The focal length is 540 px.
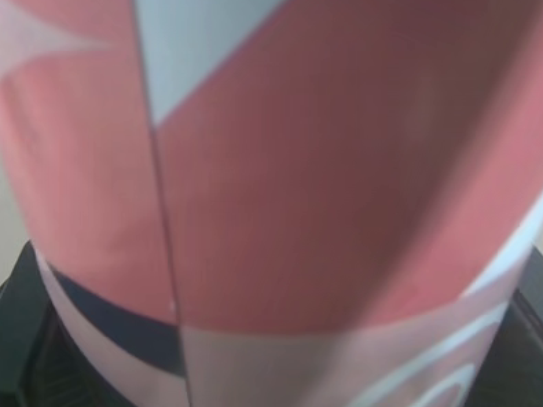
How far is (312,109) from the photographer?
4.4 cm

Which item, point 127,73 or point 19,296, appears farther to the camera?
point 19,296

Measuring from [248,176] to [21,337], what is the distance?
35 millimetres

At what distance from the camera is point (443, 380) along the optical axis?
0.205ft

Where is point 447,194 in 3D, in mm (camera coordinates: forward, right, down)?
(51, 16, -1)

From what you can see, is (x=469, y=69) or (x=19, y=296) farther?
(x=19, y=296)

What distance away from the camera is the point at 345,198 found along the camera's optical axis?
4.8cm

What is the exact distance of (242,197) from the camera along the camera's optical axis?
0.155 feet

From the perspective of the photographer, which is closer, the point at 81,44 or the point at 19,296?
the point at 81,44

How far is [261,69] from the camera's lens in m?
0.042

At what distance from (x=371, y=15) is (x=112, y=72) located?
0.068 ft

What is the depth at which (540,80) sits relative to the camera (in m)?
0.050

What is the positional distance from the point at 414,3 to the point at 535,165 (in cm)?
2.4

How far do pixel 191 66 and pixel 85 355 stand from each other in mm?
37

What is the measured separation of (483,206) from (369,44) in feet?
0.072

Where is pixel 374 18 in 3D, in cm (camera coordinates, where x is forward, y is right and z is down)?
(4.1, 0.8, -1.4)

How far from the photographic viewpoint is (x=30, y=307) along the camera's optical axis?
0.208 ft

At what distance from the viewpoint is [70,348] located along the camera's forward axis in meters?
0.064

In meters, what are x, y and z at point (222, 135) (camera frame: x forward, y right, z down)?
(0.045, -0.004, -0.006)

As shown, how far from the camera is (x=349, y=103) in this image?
0.144 ft
